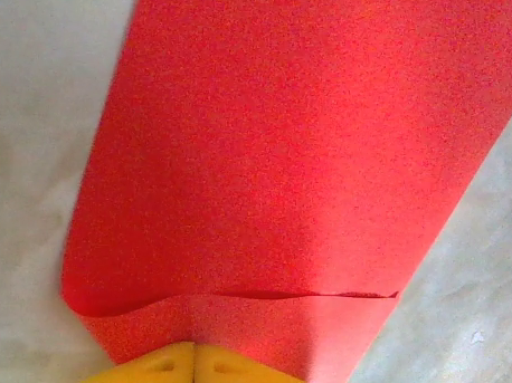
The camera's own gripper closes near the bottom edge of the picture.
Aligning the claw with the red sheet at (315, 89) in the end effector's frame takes 22 mm right and 56 mm up.
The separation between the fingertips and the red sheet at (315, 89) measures 61 mm.
